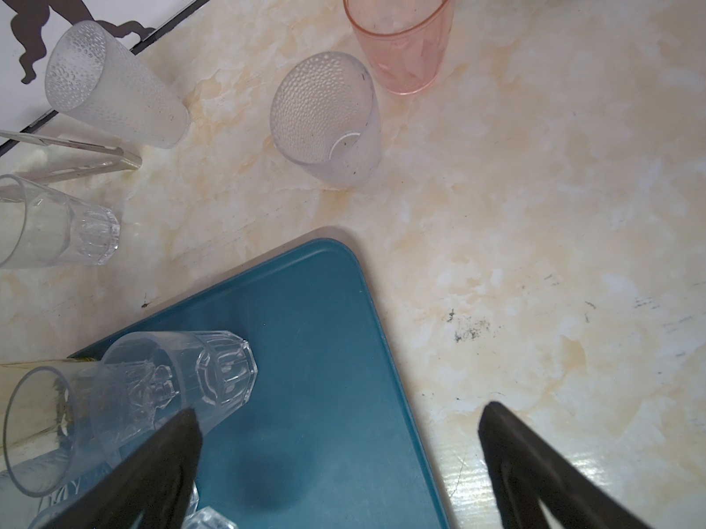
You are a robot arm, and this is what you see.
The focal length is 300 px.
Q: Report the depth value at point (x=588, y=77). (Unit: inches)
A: about 8.8 inches
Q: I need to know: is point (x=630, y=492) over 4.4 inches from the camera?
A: yes
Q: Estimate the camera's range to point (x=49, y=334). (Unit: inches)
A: about 14.2 inches
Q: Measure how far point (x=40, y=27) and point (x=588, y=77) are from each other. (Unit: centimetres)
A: about 58.3 centimetres
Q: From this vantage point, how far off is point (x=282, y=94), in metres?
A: about 0.201 metres
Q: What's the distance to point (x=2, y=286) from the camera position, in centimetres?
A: about 39.9 centimetres
